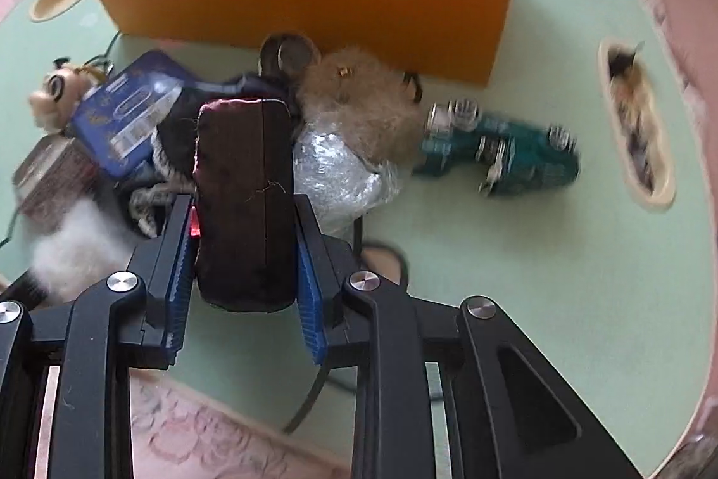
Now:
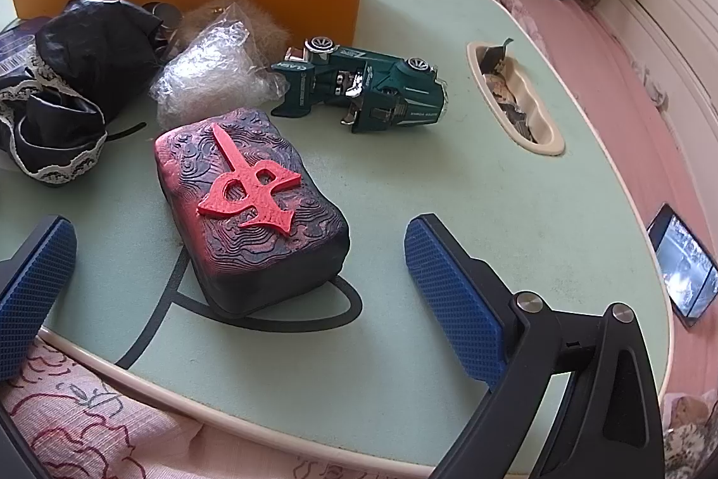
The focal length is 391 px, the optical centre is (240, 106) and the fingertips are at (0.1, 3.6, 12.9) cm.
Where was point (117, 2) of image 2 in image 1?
[250, 103]
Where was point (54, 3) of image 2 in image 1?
[154, 25]
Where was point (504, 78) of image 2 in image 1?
[631, 85]
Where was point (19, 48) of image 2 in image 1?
[135, 111]
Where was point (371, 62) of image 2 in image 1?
[514, 138]
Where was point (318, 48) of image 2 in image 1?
[461, 116]
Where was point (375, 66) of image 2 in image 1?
[518, 142]
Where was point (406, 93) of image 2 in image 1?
[544, 168]
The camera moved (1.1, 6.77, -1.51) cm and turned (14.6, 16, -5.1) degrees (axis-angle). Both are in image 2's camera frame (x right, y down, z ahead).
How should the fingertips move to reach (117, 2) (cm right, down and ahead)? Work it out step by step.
Same point in image 1: (250, 103)
Lens distortion: small
Without the rotation = (250, 103) rotated by (-14.6, -16, 5.1) degrees = (132, 203)
Disparity in y = 203 - 2 = 201 px
Pixels from centre = 203 - 106 = 97 px
Depth = (focal length * move down - pixels from centre * move ahead) / disparity = (391 * 6.77 - 97 * (-1.51)) / 201 = (2647.07 - (-146.47)) / 201 = 2793.54 / 201 = 13.9 cm
Right of the camera ~ -4.7 cm
Down from the camera ~ -4.0 cm
From the fingertips = (right, down, depth) - fingertips = (-4.7, -4.0, 13.9) - (0.1, 3.6, 12.9) = (-4.8, -7.6, 1.0) cm
Is that point where the fingertips would close? no
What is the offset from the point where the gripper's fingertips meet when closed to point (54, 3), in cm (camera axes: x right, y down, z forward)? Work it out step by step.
Same point in image 1: (154, 25)
Lens distortion: too large to triangulate
Estimated depth ~ 23.3 cm
Right of the camera ~ -12.5 cm
Down from the camera ~ -6.9 cm
From the fingertips = (right, down, depth) - fingertips = (-12.5, -6.9, 23.3) - (0.1, 3.6, 12.9) = (-12.6, -10.5, 10.4) cm
Is that point where the fingertips would close? no
